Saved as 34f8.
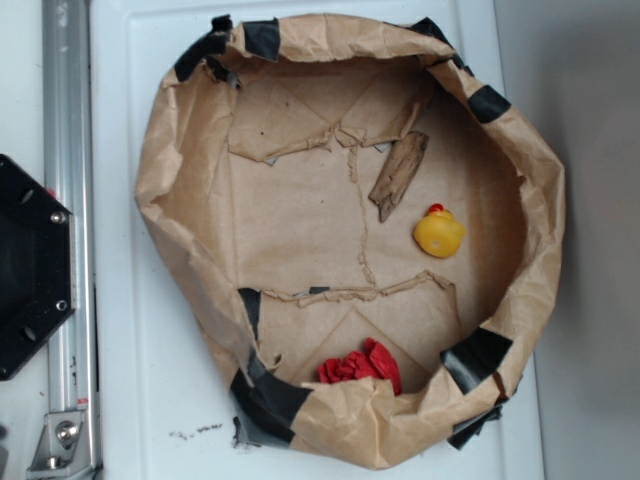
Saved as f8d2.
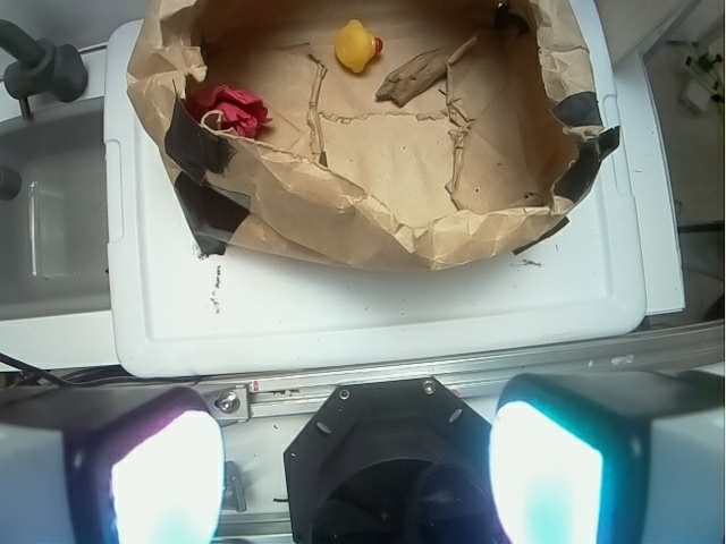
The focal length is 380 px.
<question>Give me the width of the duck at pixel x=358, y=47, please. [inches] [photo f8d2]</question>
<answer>~1.3in</answer>
